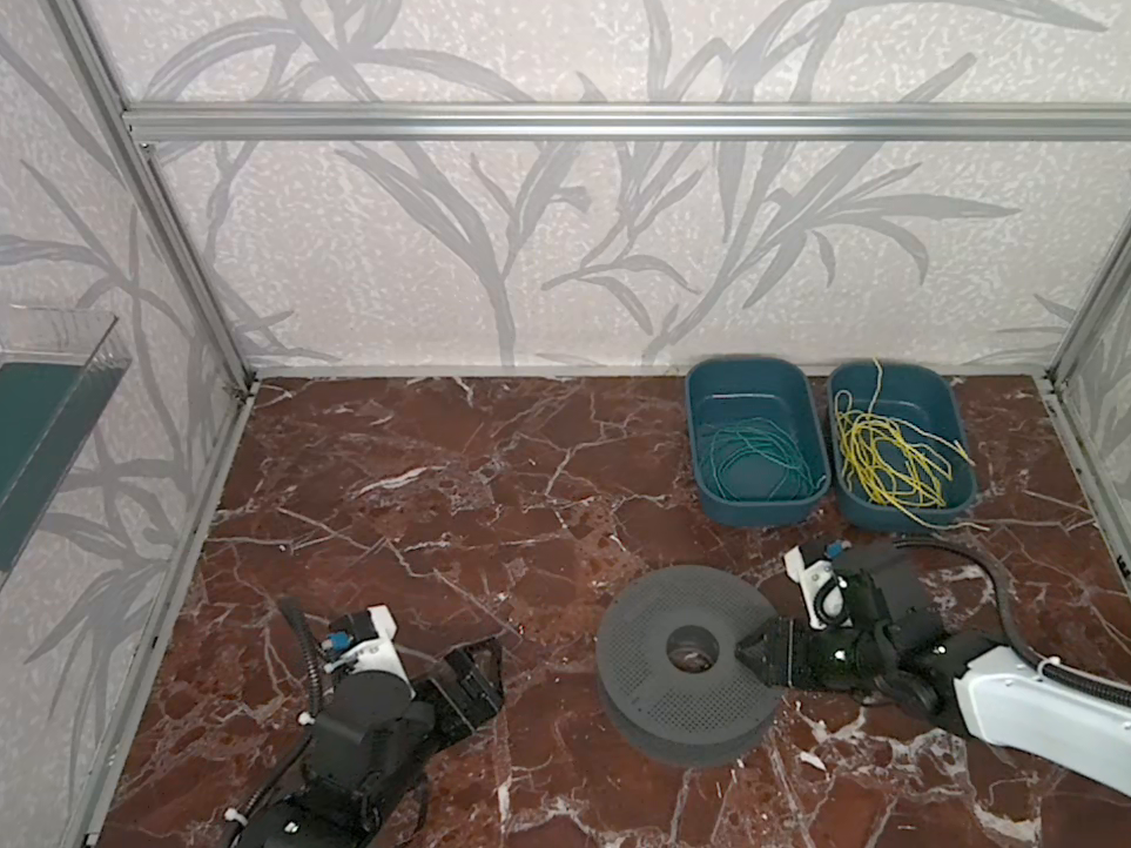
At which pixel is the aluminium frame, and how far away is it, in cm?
(213, 307), 115.7 cm
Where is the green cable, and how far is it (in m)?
(747, 470), 1.139 m
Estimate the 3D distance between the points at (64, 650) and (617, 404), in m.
0.708
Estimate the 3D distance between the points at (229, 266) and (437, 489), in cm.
40.1
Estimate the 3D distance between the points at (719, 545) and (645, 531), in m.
0.093
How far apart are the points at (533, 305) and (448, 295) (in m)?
0.117
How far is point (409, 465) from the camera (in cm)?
113.9
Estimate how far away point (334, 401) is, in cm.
120.6
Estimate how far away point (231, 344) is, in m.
1.213
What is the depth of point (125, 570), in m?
1.009
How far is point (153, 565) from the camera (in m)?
1.062
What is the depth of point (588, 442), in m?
1.160
